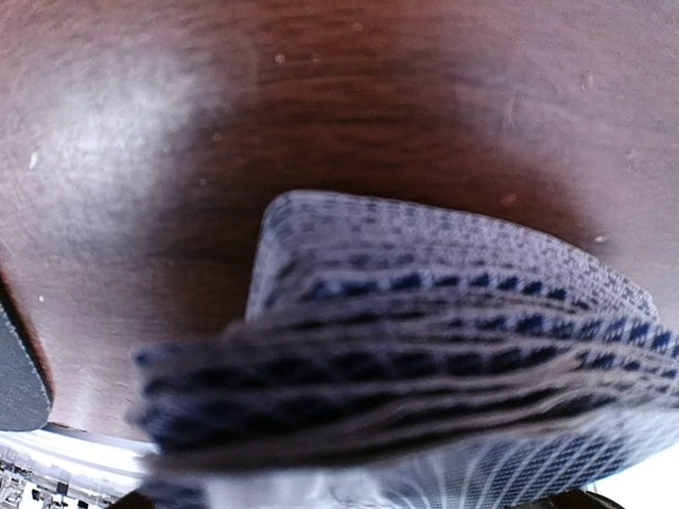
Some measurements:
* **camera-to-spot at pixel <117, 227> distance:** 0.039 m
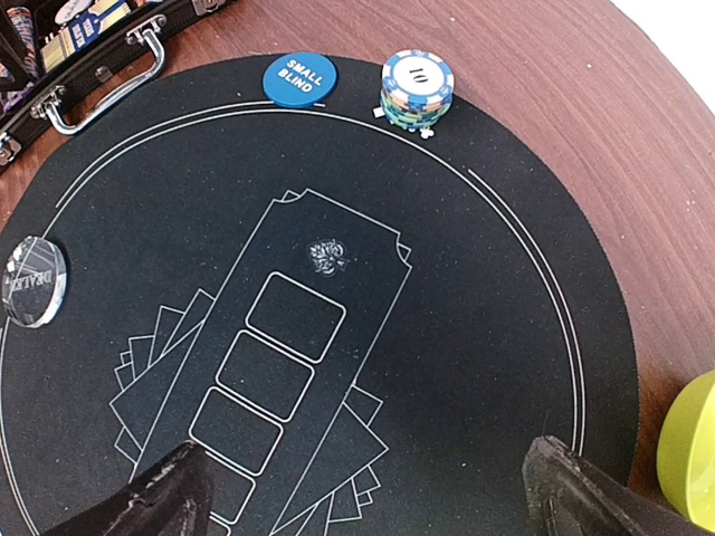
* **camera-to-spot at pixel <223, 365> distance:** 0.188 m
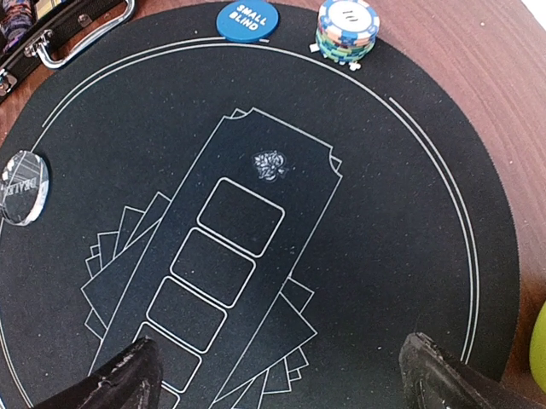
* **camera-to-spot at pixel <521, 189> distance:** 0.178 m
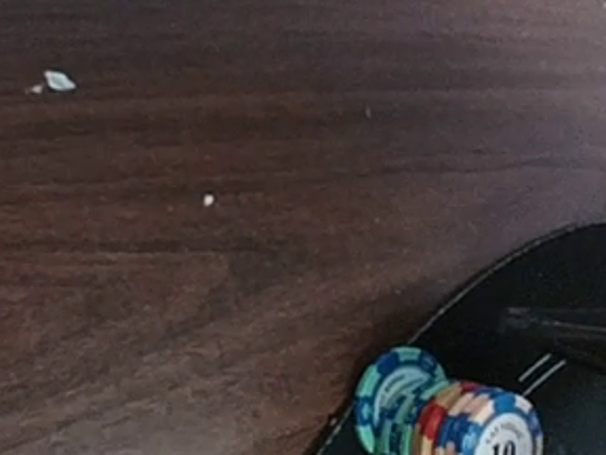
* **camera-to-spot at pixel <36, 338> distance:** 0.176 m
